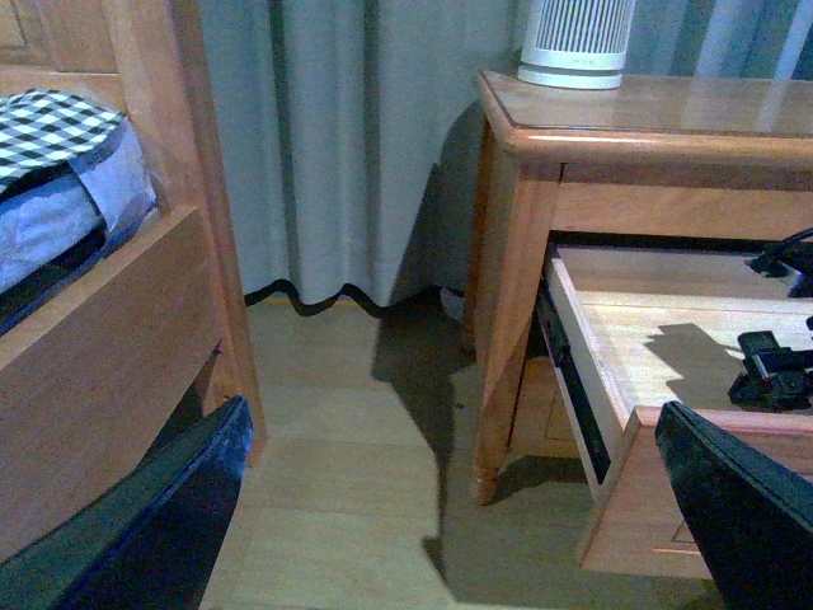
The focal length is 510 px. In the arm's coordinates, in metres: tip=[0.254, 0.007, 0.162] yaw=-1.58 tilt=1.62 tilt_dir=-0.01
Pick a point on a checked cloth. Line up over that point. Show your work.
Checked cloth: at (51, 127)
Going straight down, the gripper lands: below the picture
Error right in the picture ≈ -0.261 m
Error up in the picture ≈ 0.296 m
Picture right, in the arm's axes = (cos(yaw), sin(yaw)) = (cos(-1.58), sin(-1.58)) = (-0.009, -1.000)
Picture up, in the arm's axes = (-sin(yaw), cos(yaw)) = (1.000, -0.009)
Move = error right × picture right + error up × picture up = -0.261 × (-0.009, -1.000) + 0.296 × (1.000, -0.009) = (0.298, 0.258) m
New position = tip + move = (0.254, 0.007) + (0.298, 0.258) = (0.552, 0.265) m
Distance to move = √(0.298² + 0.258²) = 0.394 m
Already lined up (within 0.02 m)? 0.394 ≥ 0.02, so no
